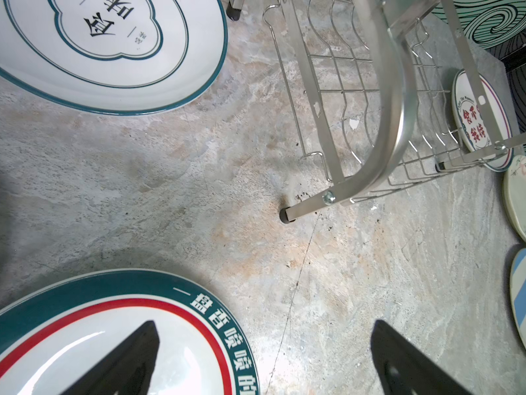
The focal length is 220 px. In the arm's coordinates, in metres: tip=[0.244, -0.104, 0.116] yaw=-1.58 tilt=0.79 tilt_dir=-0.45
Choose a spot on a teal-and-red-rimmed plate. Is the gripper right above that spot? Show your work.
Teal-and-red-rimmed plate: pixel (31, 350)
Spot straight below the gripper: (219, 298)
Offset right in the image ≈ -0.115 m
Offset up in the image ≈ -0.024 m
Image right, in the arm's axes = (cos(yaw), sin(yaw)) = (cos(-1.58), sin(-1.58)) = (-0.009, -1.000)
Image up, in the arm's axes = (-sin(yaw), cos(yaw)) = (1.000, -0.009)
Move = offset right * image right + offset up * image up = -0.115 * (-0.009, -1.000) + (-0.024) * (1.000, -0.009) = (-0.023, 0.115) m
Target = tip + move = (0.244, -0.104) + (-0.023, 0.115) = (0.221, 0.011) m
Length of the move = sqrt((-0.023)^2 + 0.115^2) = 0.117 m
Lined up (within 0.02 m)? 0.117 >= 0.02, so no
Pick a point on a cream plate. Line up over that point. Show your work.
Cream plate: pixel (109, 56)
Spot straight below the gripper: (219, 298)
Offset right in the image ≈ -0.098 m
Offset up in the image ≈ 0.186 m
Image right, in the arm's axes = (cos(yaw), sin(yaw)) = (cos(-1.58), sin(-1.58)) = (-0.009, -1.000)
Image up, in the arm's axes = (-sin(yaw), cos(yaw)) = (1.000, -0.009)
Move = offset right * image right + offset up * image up = -0.098 * (-0.009, -1.000) + 0.186 * (1.000, -0.009) = (0.187, 0.096) m
Target = tip + move = (0.244, -0.104) + (0.187, 0.096) = (0.431, -0.008) m
Length of the move = sqrt(0.187^2 + 0.096^2) = 0.210 m
Lined up to begin with (within 0.02 m)? 0.210 >= 0.02, so no
